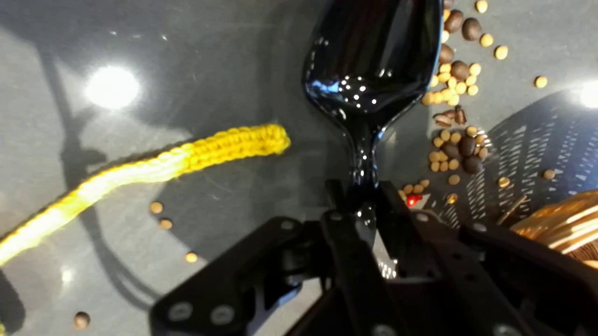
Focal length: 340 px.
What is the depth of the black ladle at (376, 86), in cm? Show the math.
Real size ≈ 5.2 cm
Endpoints: (304, 63), (420, 100)
Size in pixels = √((420 - 304)² + (100 - 63)²) = 122 px
Depth = focal length · real size / size in pixels = 340 · 5.2 / 122 = 14.5 cm
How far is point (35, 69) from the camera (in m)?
0.154
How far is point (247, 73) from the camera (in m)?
0.162
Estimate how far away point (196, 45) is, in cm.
15.6
